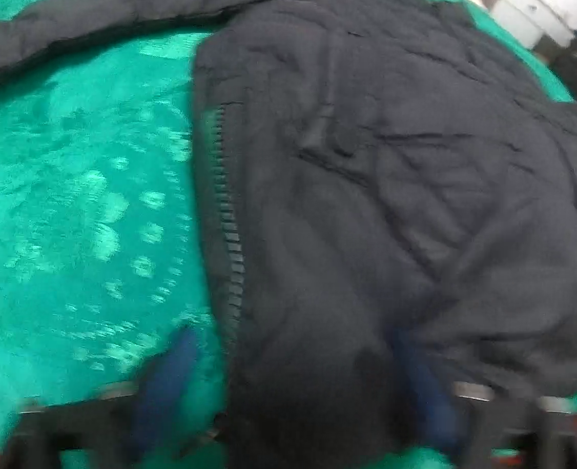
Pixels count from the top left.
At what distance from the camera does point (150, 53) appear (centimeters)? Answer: 18.0 centimeters
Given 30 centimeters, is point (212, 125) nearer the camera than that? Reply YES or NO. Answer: YES
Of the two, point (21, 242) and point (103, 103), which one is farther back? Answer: Point (103, 103)
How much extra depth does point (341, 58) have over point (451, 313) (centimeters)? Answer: 4.5 centimeters
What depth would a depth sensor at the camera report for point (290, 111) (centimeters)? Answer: 13.0 centimeters
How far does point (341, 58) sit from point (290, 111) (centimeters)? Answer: 5.4 centimeters
